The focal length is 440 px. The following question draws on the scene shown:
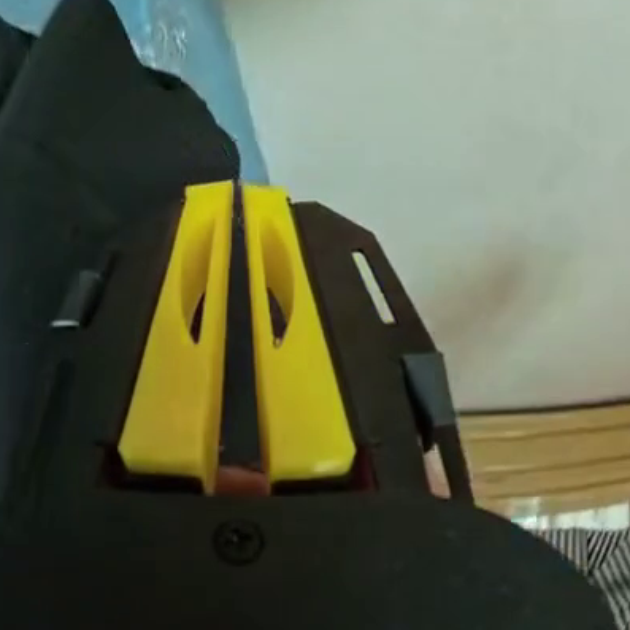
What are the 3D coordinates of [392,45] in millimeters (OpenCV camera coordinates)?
(140, -421, 624)

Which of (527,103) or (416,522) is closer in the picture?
(416,522)

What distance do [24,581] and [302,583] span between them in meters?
0.04

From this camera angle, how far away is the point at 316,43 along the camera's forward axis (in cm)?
62.7

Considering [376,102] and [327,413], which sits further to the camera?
[376,102]

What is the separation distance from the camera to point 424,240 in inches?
43.12

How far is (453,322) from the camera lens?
1.49m

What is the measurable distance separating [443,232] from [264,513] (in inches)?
42.53

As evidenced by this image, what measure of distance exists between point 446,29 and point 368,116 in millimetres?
220

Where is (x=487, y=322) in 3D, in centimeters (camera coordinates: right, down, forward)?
(59.0, 4.4, 149.4)

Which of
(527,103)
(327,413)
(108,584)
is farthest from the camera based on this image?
(527,103)

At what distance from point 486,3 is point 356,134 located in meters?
0.34

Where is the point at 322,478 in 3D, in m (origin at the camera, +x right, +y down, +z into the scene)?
(0.002, 0.026, 0.070)

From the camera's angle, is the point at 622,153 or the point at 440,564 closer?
the point at 440,564

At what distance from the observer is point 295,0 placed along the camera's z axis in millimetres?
557

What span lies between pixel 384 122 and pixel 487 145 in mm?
217

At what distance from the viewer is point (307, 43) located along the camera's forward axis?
0.63m

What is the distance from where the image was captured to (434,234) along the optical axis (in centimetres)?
107.4

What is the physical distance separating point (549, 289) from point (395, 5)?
101.9 cm

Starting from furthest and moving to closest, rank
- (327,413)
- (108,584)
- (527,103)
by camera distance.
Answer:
(527,103), (327,413), (108,584)

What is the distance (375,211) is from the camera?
1007 millimetres

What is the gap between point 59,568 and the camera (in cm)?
4.8

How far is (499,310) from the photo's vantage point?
55.68 inches
